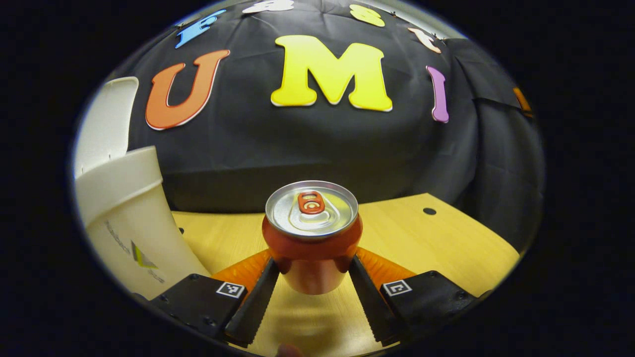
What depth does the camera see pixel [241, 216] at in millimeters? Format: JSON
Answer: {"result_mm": 457}
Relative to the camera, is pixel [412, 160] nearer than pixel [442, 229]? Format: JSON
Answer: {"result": false}
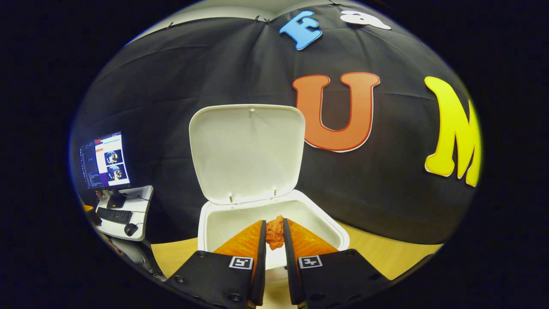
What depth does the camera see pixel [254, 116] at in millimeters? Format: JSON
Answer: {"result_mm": 206}
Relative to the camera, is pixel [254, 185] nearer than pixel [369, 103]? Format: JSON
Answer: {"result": true}
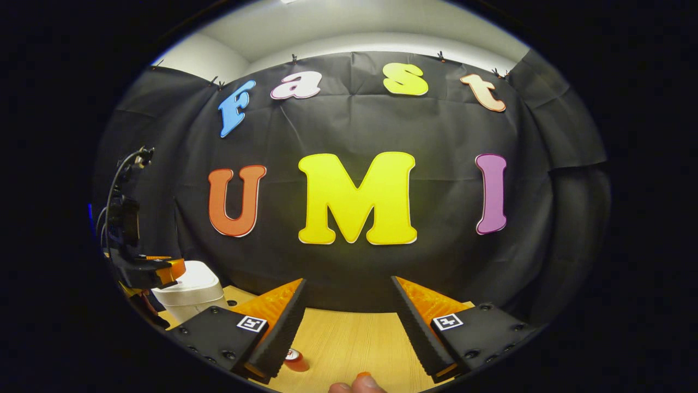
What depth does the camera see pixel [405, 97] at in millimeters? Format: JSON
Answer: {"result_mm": 542}
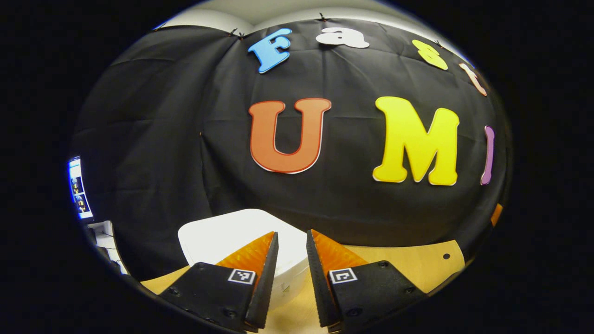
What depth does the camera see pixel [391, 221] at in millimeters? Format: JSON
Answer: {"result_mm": 408}
